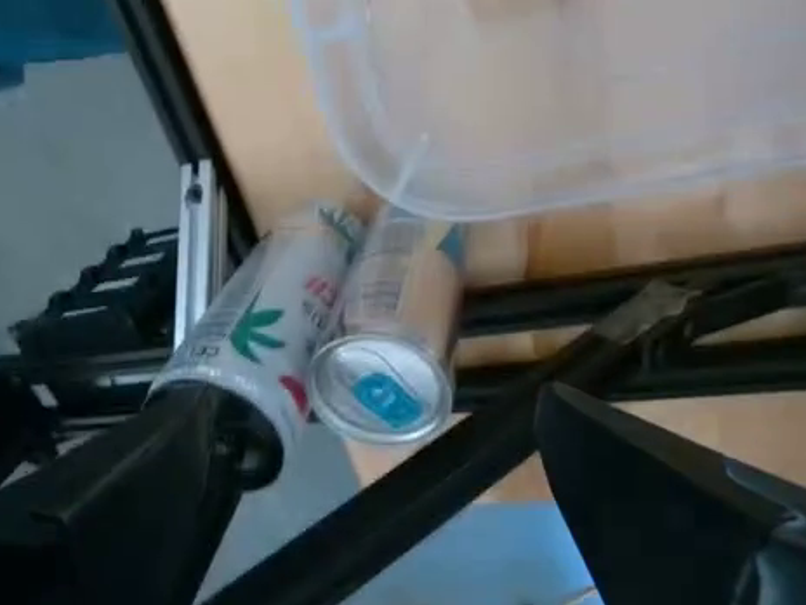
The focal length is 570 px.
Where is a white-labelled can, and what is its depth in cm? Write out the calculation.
Pixel: (381, 372)
Edges: (338, 312), (452, 344)
Span in pixels = sqrt((452 - 338)^2 + (344 - 312)^2) = 118 px
Actual span ≈ 4.4 cm
Distance from the camera = focal length * actual span / span in pixels = 570 * 4.4 / 118 = 21.3 cm
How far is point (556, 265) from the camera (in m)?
0.30
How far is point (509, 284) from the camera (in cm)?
31.1
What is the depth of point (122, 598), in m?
0.07
